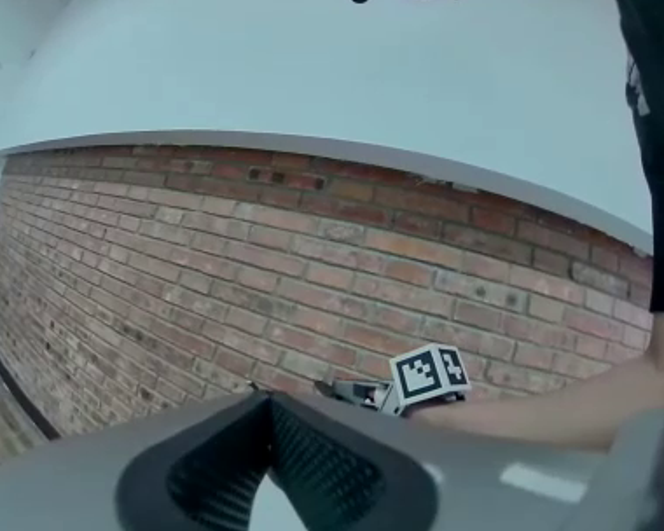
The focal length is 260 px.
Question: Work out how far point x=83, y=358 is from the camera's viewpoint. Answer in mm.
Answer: Maybe 682mm.

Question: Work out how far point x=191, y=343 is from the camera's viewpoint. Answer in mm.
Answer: Maybe 654mm.

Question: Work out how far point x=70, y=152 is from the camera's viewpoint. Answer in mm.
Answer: Maybe 825mm.

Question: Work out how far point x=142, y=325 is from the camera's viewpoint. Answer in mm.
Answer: Maybe 675mm.

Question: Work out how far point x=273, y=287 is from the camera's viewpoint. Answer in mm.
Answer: Maybe 653mm.

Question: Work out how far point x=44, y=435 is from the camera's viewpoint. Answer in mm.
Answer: Maybe 654mm.

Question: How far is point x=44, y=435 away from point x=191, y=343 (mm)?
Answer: Estimated: 1114mm.

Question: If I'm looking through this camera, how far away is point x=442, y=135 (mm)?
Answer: The camera is 516mm from point x=442, y=135.

